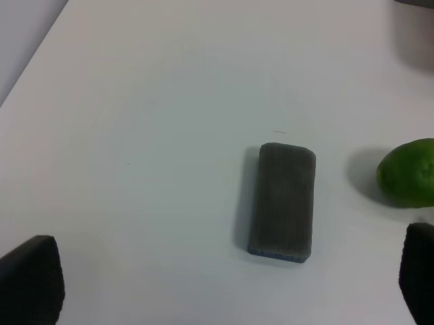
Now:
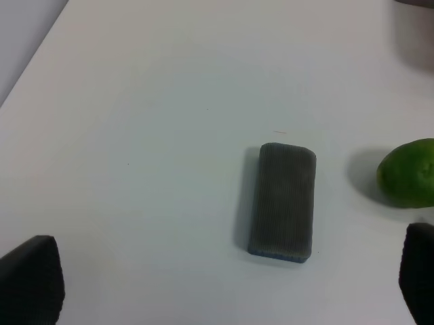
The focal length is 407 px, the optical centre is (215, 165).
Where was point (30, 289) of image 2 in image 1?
on the gripper
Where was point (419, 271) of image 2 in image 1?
on the gripper
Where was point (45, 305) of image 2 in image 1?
on the gripper
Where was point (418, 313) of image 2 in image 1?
on the gripper
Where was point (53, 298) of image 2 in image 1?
on the gripper
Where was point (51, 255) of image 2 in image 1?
on the gripper
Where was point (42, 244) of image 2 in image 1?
on the gripper
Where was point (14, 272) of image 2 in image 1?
on the gripper
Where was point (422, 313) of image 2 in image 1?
on the gripper
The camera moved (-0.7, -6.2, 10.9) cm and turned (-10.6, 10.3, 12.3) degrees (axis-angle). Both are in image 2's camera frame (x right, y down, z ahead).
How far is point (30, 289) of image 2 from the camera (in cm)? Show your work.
In image 1: it moves with the camera, so can't triangulate
Depth ≈ 10.2 cm
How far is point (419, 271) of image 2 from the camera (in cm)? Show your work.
In image 1: it moves with the camera, so can't triangulate
Depth ≈ 11.1 cm
